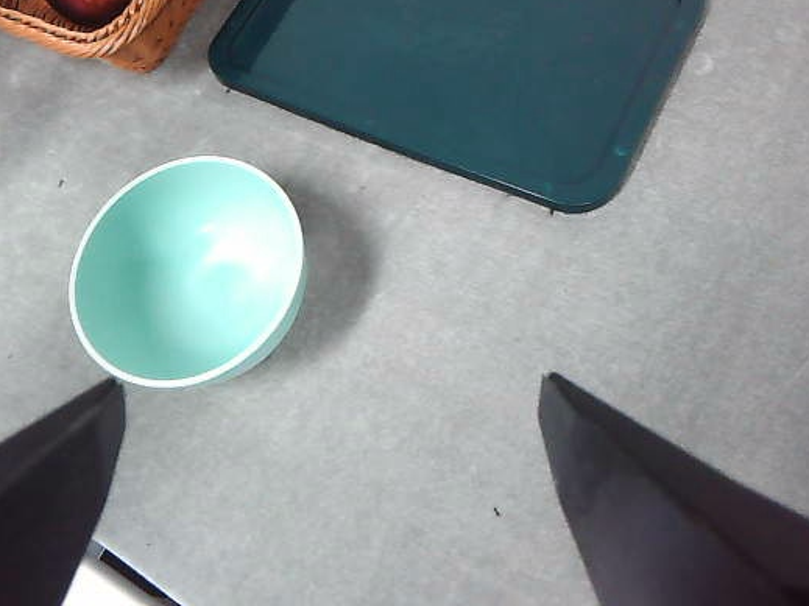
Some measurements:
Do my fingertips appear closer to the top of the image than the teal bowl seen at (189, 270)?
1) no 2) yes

1)

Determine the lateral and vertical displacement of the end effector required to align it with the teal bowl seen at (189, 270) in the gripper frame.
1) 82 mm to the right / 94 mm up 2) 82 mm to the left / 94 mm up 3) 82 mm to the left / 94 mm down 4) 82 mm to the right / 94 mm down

3)

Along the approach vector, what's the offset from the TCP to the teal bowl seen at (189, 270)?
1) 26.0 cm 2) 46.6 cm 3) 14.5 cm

1)

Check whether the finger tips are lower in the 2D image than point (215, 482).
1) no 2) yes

1)

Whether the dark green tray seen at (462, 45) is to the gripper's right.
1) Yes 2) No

1)

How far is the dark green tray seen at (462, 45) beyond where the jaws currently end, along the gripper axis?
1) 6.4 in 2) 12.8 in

2)

